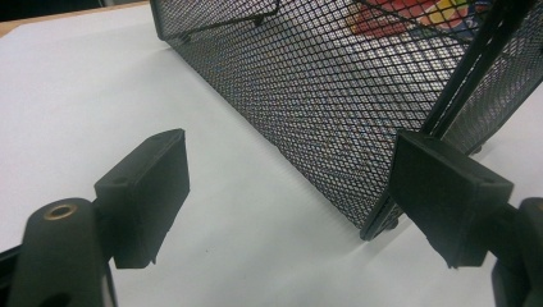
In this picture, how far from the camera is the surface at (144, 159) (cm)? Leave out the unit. 8.1
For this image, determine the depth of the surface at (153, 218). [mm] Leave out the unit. 79
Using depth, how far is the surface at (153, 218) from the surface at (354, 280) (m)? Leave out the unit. 0.118
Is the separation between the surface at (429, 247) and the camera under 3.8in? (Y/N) N
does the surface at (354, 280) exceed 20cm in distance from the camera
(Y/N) N
